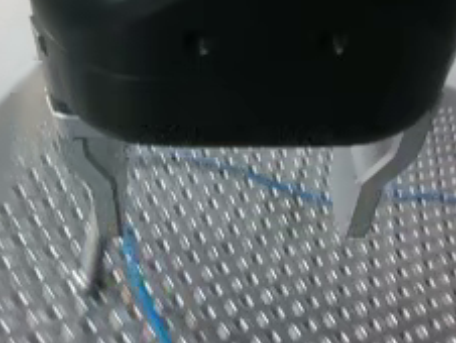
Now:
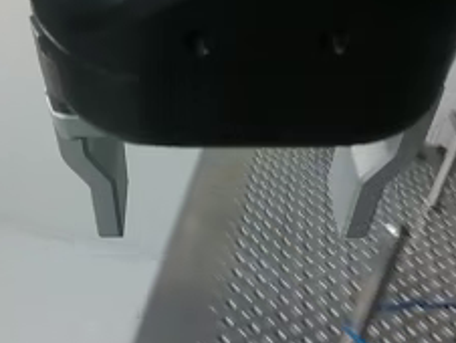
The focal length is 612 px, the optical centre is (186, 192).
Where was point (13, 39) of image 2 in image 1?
out of view
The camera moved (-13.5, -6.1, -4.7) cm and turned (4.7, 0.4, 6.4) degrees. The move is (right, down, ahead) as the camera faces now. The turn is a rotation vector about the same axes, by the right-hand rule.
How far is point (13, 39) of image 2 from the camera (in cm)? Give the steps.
In image 1: out of view, so can't triangulate
Estimated depth ~ 131.9 cm
